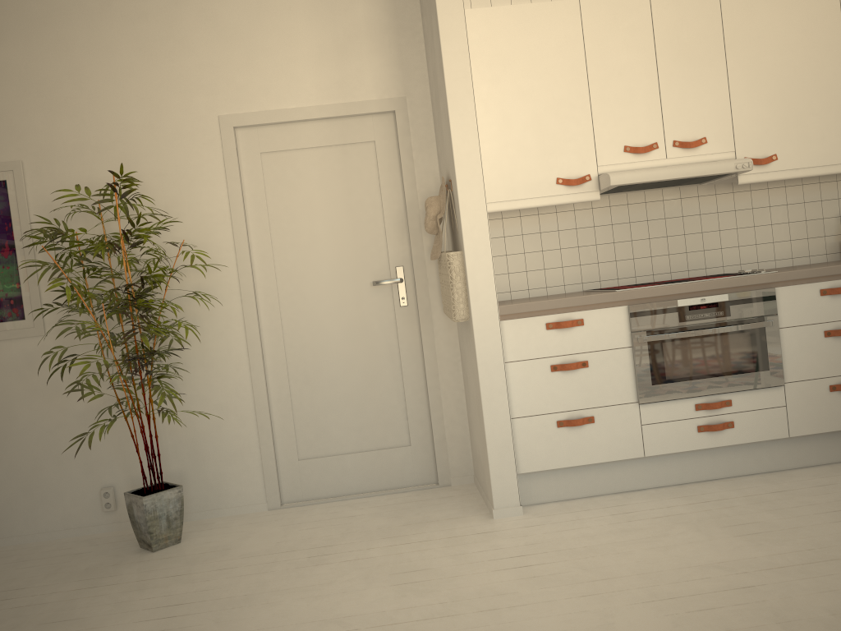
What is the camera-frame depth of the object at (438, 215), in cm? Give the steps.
Edges: (447, 179), (432, 260)
Actual span across the view ≈ 39.2 cm
Apparent span = sqrt((447 - 432)^2 + (260 - 179)^2) = 82 px
Focal length ≈ 730 px
Depth = focal length * actual span / apparent span = 730 * 39.2 / 82 = 349.0 cm
